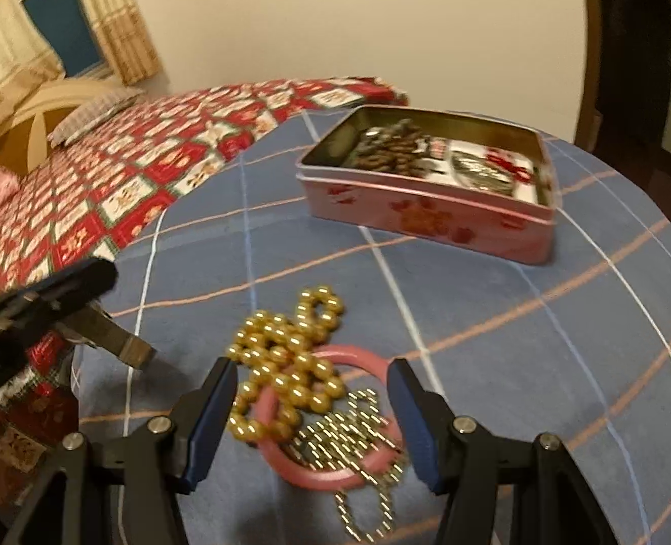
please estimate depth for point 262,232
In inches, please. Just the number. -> 9.9
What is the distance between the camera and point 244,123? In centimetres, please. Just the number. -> 43.7
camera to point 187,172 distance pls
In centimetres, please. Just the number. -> 37.0
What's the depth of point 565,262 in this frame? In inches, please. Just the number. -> 7.3
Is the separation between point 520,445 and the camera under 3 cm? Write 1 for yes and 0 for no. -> 0
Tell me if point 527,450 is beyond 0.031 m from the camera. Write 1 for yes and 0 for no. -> 1
